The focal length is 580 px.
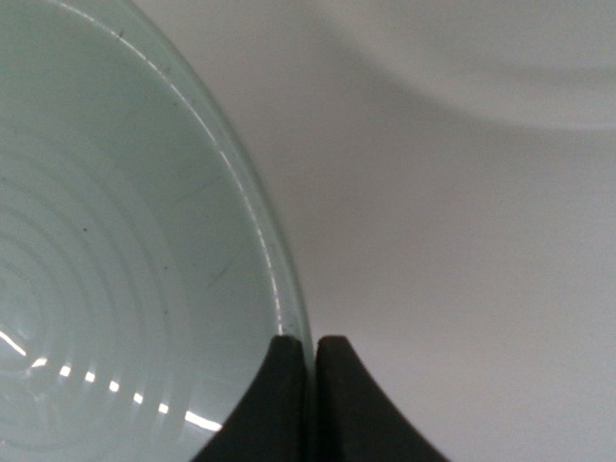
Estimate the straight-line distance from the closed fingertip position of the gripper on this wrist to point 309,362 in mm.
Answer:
90

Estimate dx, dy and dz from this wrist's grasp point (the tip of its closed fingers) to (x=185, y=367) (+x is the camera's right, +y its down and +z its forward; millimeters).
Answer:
(-29, 1, 16)

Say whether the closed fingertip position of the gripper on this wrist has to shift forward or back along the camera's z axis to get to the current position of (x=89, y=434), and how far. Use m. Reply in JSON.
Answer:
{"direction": "forward", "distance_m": 0.024}

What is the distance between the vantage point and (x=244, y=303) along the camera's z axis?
12.9 cm

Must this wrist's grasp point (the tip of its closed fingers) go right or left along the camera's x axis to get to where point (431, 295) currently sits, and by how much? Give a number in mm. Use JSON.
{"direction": "right", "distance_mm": 44}

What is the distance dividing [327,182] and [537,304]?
0.270 feet

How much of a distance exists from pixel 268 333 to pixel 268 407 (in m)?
0.043

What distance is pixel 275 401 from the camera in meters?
0.090

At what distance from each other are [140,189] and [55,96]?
0.028 m

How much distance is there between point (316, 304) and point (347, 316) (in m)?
0.012

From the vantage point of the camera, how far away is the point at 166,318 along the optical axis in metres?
0.133

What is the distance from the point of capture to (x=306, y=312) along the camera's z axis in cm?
21.7

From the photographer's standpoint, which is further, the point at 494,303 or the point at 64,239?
the point at 494,303

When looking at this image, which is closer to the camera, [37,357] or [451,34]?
[37,357]

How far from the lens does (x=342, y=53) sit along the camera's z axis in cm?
20.8

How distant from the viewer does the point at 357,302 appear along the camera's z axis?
0.215 meters

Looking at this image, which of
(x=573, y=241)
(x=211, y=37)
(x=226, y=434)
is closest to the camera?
(x=226, y=434)

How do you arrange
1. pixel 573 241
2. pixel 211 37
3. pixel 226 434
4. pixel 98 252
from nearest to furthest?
pixel 226 434 < pixel 98 252 < pixel 573 241 < pixel 211 37

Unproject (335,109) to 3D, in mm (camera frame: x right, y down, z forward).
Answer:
(10, -44, 210)

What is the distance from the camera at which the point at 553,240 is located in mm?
197

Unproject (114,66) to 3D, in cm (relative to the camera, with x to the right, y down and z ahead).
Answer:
(-4.2, -3.6, 12.5)

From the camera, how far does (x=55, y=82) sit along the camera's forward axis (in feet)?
0.418

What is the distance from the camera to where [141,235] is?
5.12 inches

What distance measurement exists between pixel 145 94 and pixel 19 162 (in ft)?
0.118

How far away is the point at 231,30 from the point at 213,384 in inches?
5.41

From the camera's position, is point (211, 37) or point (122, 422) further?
point (211, 37)

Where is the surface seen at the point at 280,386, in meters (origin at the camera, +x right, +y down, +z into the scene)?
(-0.004, 0.025, 0.094)
